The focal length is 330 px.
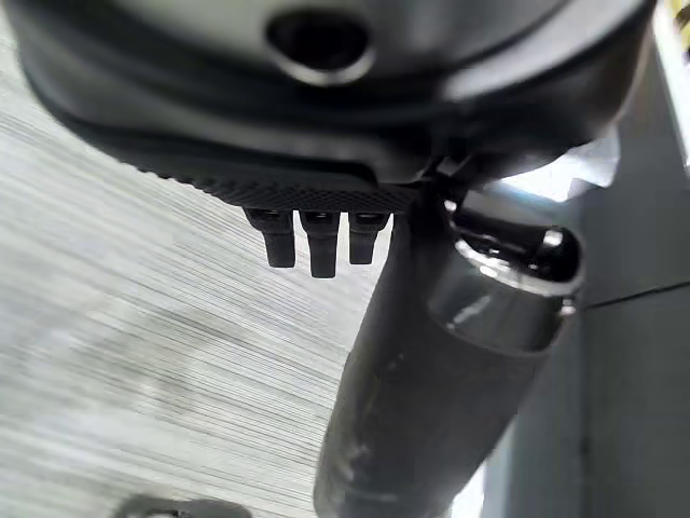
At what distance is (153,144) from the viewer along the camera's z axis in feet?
0.20

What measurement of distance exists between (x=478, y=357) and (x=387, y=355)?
26 mm

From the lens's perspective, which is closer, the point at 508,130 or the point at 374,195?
the point at 508,130

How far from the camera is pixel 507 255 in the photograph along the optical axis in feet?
0.26

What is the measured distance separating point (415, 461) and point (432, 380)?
3.2 cm

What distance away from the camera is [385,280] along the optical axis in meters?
0.10

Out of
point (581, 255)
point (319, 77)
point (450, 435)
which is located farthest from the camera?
point (450, 435)

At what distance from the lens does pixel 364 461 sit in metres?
0.11

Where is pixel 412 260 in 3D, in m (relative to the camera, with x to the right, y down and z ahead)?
(0.014, -0.003, 0.086)

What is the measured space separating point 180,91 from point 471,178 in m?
0.06

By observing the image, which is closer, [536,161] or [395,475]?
[536,161]

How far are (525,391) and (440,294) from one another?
0.04 metres

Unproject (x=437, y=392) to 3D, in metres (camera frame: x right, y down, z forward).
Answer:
(0.021, 0.034, 0.091)

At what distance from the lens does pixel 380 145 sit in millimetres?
60

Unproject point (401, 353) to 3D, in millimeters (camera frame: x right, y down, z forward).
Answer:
(12, 23, 92)

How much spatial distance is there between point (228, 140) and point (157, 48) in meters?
0.02

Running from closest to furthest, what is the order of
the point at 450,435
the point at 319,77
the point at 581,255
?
the point at 319,77 < the point at 581,255 < the point at 450,435

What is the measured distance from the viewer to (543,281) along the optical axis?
2.92 inches

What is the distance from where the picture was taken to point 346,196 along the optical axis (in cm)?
8.1

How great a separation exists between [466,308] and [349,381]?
56 millimetres

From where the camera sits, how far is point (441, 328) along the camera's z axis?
8.3 cm

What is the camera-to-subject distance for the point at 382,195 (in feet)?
0.26
